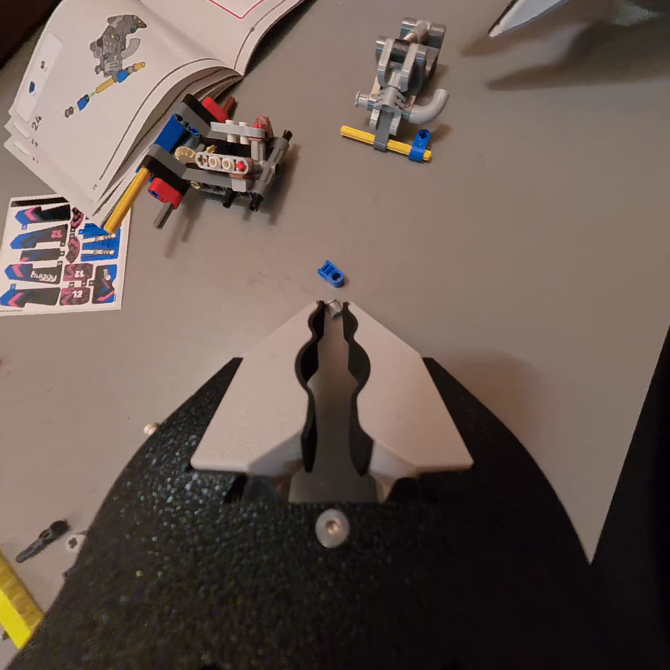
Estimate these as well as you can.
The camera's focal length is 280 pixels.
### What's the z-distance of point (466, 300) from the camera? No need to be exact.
Depth: 15 centimeters.

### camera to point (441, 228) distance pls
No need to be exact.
Estimated at 16 centimeters.

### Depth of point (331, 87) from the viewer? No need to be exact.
About 18 centimeters from the camera.

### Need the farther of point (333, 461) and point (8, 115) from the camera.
Point (8, 115), it's more distant.

